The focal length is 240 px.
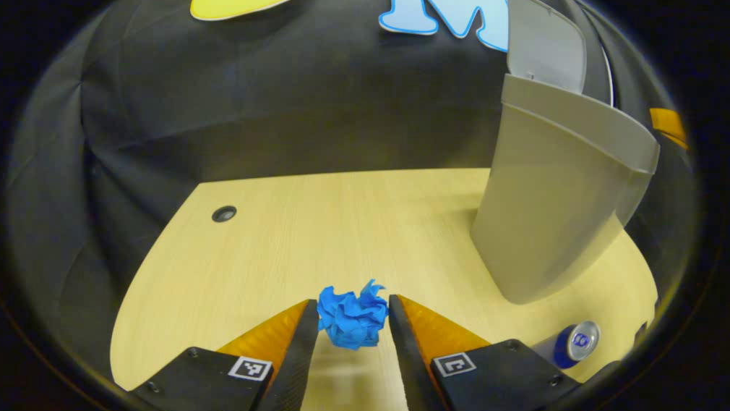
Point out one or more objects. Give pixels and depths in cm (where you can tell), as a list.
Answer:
- blue crumpled paper (353, 315): 10.9 cm
- wooden desktop (335, 225): 39.7 cm
- bin (552, 203)

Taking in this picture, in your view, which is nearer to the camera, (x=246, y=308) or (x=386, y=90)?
(x=246, y=308)

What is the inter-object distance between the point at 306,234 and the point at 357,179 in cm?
20.1

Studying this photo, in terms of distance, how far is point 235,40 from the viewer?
28.5 cm

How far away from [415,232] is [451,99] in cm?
33.4

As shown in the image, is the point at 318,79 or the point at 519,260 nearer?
the point at 519,260

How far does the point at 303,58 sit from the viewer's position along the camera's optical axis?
34.4cm

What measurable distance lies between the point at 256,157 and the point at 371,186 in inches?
10.99

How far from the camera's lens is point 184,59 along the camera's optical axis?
0.912ft

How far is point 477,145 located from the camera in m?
0.52

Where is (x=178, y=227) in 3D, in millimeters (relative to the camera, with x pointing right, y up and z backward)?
(-395, -58, -367)

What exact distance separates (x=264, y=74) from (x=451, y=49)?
38.9 cm

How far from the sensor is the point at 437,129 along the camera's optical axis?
478 millimetres

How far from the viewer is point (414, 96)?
42.2 cm

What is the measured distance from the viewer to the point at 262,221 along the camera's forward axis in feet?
1.30

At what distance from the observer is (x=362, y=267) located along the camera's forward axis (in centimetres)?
32.6

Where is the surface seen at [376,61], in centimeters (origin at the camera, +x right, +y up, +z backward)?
(2.7, 31.7, -36.3)

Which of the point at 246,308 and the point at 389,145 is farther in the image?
the point at 389,145
